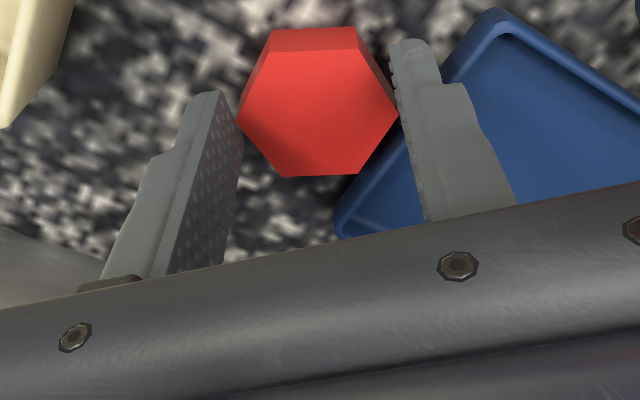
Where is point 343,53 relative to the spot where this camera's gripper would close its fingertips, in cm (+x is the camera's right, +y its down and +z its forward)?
(0.9, -1.0, -1.1)

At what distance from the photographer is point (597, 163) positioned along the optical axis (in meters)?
0.183

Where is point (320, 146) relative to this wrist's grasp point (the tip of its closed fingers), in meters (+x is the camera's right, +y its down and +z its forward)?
(0.003, 0.013, 0.008)

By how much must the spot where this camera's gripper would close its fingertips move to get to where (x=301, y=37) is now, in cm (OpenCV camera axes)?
(-0.3, -1.6, -0.4)

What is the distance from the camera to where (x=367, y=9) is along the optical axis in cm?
15.1

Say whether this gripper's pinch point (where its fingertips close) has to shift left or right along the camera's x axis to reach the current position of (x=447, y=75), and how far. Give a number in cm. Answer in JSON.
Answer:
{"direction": "right", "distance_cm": 3.9}

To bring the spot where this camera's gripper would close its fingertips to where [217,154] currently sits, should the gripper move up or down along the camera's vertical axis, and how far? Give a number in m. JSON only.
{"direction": "down", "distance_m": 0.018}

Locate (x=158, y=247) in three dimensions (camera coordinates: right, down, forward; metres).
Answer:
(-0.031, 0.009, 0.102)

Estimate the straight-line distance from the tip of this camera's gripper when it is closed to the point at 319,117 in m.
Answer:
0.006

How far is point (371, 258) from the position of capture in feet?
0.218

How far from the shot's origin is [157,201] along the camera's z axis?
11.3 cm

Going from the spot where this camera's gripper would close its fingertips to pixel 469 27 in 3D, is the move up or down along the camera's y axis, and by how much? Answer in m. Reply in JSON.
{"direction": "up", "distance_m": 0.021}

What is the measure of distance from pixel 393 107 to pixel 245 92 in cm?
4.4

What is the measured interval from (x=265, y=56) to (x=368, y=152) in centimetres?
4.3

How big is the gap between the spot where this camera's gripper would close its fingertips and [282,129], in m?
0.013

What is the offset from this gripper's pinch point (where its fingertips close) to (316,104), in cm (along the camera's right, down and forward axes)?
(0.1, 0.2, -0.1)

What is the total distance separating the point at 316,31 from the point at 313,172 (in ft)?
0.140

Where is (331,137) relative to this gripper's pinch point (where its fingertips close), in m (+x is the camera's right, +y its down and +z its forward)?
(0.006, 0.011, 0.006)

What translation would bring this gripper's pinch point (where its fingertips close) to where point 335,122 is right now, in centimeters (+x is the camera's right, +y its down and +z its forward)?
(0.7, 0.7, 0.3)

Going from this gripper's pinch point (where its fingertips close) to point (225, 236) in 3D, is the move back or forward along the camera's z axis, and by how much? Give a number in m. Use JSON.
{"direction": "back", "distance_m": 0.025}
